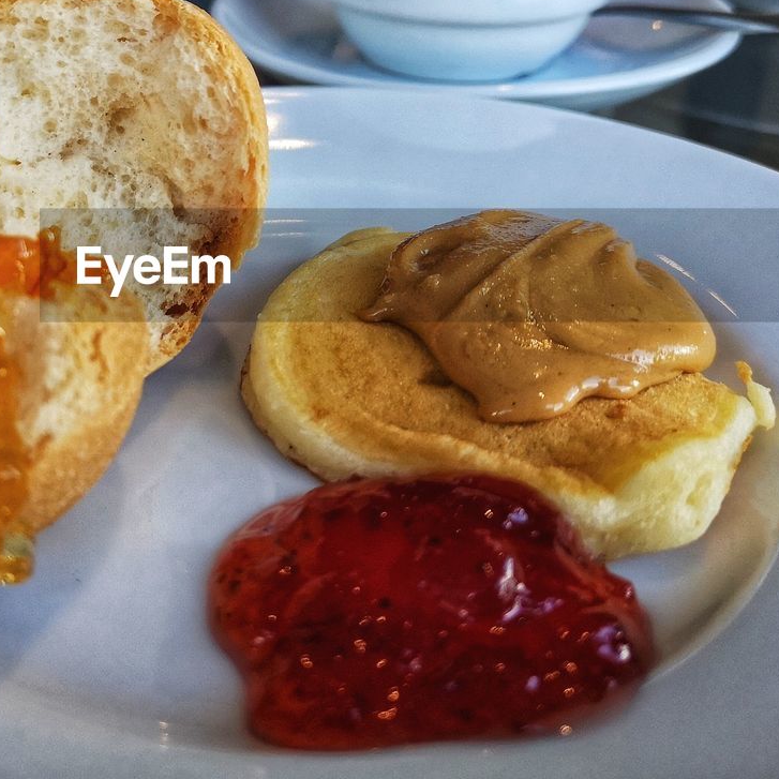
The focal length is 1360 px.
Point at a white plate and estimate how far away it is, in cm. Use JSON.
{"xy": [567, 79], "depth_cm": 35.2}
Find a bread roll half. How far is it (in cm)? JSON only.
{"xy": [49, 402], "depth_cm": 22.5}
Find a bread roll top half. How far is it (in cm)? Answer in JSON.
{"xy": [92, 132], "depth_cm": 28.6}
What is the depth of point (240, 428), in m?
0.263
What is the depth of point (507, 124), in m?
0.322
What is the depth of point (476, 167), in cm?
31.6
